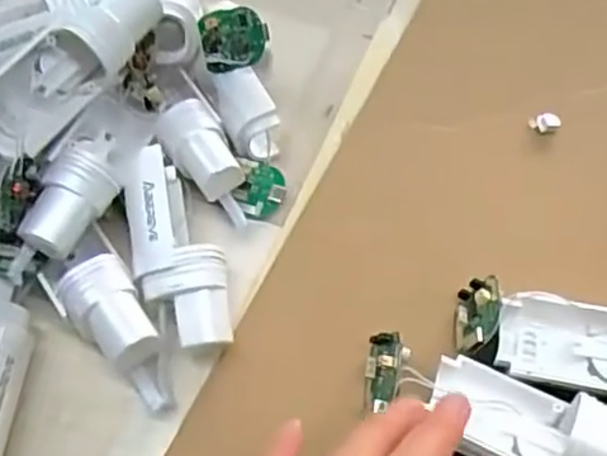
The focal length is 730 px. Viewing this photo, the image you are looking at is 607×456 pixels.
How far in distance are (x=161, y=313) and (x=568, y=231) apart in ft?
0.647

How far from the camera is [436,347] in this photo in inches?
12.83

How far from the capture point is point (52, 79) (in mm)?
317

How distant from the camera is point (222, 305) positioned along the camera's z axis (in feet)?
1.041

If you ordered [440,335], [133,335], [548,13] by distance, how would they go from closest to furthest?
[133,335] < [440,335] < [548,13]

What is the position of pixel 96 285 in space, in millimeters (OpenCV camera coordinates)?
(-86, 24, 304)

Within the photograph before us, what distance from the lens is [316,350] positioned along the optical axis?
0.322 m

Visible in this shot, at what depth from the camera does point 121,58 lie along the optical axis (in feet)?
1.039

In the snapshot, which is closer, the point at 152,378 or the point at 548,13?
the point at 152,378

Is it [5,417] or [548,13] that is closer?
[5,417]

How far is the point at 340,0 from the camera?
0.424 meters

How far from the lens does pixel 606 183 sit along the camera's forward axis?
1.193ft

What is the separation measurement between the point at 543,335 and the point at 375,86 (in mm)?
162

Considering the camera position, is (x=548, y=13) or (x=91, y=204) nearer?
(x=91, y=204)

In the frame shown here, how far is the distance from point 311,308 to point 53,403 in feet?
0.390

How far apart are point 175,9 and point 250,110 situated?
6.1cm

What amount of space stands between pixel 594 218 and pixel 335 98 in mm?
146

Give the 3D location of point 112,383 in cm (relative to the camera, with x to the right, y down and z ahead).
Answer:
(-8.3, 6.7, 31.7)

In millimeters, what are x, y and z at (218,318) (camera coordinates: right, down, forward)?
(-36, 39, 314)

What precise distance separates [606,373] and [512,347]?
0.037 metres

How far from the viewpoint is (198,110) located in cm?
34.8

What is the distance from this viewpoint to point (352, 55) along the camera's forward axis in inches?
16.02

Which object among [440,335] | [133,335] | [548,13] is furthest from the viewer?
[548,13]
